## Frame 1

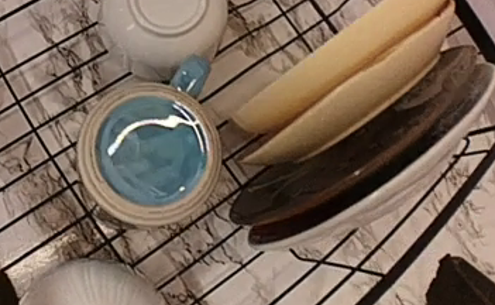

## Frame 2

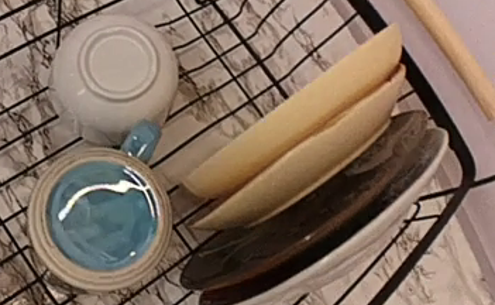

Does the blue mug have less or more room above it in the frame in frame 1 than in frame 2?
less
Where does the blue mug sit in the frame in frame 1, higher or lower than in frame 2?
higher
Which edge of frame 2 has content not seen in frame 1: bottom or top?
top
